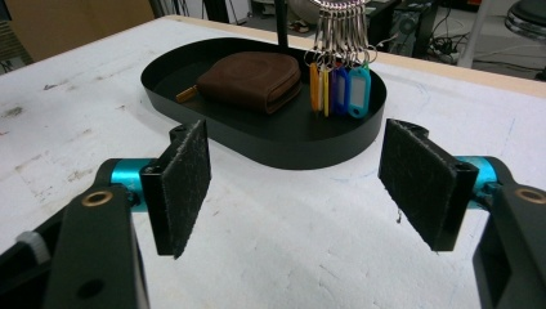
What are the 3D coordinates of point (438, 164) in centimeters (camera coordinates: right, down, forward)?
(4.8, 0.3, 7.9)

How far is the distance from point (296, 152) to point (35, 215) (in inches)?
8.55

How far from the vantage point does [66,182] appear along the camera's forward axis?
0.251m

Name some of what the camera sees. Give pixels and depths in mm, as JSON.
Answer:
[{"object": "black tray", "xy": [271, 144], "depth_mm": 217}, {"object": "coloured key tags", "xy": [341, 88], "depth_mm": 245}]

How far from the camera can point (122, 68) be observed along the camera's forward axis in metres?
0.436

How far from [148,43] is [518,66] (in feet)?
6.030

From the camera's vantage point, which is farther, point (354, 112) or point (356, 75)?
point (354, 112)

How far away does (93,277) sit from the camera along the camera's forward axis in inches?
2.03

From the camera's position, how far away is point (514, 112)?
25.3 centimetres

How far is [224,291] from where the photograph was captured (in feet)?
0.534

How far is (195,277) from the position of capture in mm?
171

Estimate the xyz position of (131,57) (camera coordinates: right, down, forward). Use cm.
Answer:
(-23.7, -16.6, 47.1)

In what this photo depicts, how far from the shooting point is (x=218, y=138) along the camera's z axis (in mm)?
261

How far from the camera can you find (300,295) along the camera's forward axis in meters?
0.156

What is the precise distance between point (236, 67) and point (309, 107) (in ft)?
0.315

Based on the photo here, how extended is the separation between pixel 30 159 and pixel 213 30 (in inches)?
14.63

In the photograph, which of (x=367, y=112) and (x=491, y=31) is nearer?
(x=367, y=112)

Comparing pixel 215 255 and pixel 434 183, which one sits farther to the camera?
pixel 215 255
